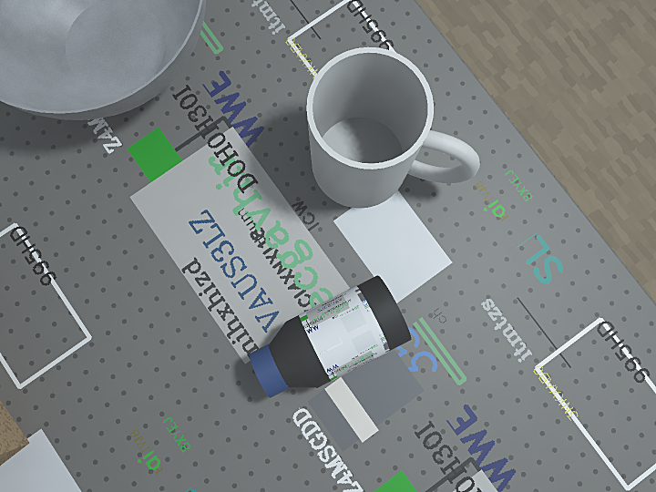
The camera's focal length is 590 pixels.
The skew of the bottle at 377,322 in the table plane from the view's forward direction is 63°.
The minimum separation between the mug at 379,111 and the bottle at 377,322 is 5 centimetres.
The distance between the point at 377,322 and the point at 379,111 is 14 centimetres.
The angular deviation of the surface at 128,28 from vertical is 90°.
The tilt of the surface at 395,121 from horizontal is 90°.
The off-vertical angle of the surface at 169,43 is 44°.
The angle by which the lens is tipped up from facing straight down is 8°.
